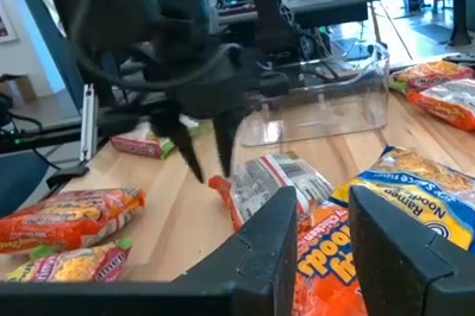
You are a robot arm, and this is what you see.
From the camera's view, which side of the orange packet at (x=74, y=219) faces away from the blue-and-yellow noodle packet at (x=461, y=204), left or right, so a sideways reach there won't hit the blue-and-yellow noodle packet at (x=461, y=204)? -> left
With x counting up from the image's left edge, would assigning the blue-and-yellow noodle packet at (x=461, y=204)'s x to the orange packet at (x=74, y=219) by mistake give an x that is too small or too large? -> too large
